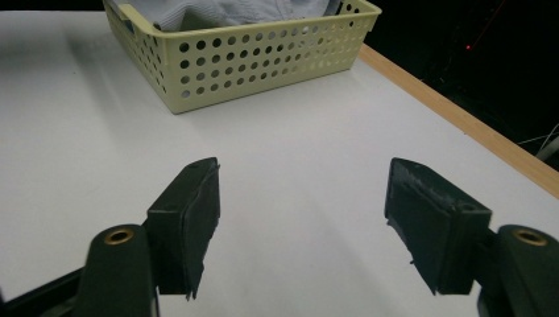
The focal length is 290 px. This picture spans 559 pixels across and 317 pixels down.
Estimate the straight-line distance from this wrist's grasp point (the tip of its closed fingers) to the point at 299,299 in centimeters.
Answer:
10.4

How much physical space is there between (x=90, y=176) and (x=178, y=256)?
0.186 metres

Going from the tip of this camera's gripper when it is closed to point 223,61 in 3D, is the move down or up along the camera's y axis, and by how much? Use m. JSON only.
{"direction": "up", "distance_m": 0.096}

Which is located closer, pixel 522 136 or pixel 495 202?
pixel 495 202

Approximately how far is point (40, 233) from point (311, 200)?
0.608ft

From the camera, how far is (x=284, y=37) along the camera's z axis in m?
0.289

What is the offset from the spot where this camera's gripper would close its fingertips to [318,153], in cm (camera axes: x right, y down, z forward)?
(2.9, -1.1, 16.2)

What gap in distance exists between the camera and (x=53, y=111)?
0.252 metres

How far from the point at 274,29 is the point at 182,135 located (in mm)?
133

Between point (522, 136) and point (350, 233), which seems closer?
point (350, 233)

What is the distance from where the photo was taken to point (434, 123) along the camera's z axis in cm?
34.7

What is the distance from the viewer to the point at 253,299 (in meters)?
0.173

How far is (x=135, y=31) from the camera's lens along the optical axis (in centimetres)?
26.9

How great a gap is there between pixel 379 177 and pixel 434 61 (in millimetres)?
1485

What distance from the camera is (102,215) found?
0.193 meters

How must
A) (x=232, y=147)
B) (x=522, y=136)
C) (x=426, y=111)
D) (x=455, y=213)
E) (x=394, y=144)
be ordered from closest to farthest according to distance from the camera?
1. (x=455, y=213)
2. (x=232, y=147)
3. (x=394, y=144)
4. (x=426, y=111)
5. (x=522, y=136)

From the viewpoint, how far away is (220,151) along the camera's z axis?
0.255 meters

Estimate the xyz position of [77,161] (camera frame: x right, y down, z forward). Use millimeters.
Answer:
(-156, 3, 220)

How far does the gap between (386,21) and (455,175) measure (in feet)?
4.726

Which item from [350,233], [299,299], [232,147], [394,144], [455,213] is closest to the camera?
[455,213]

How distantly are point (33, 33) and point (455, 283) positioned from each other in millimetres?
456

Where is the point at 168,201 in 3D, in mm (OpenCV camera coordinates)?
(-28, 11, 71)

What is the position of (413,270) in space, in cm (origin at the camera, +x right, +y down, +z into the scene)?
(9.7, 8.1, 20.6)

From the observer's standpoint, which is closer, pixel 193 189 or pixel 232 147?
pixel 193 189

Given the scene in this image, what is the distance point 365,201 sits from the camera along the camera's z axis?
0.799 feet

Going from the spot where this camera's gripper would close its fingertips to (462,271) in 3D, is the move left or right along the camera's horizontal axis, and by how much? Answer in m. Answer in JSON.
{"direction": "right", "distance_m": 0.037}

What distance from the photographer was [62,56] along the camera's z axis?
31.2 centimetres
